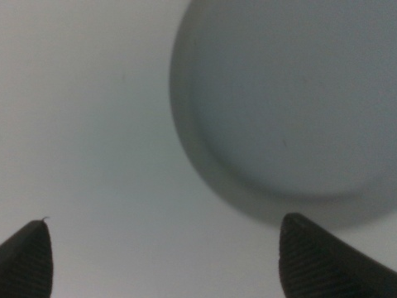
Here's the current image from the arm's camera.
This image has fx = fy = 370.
If the gripper were to line up with the grey-blue bowl at column 302, row 99, would it shift left or right? right
Along the gripper's forward direction, how far do the fingertips have left to the grey-blue bowl at column 302, row 99 in cm? Just the number. 13.9
Up or down, and how much, to bring the fingers in line with the grey-blue bowl at column 302, row 99 in the wrist camera picture in cm? 1.5 up
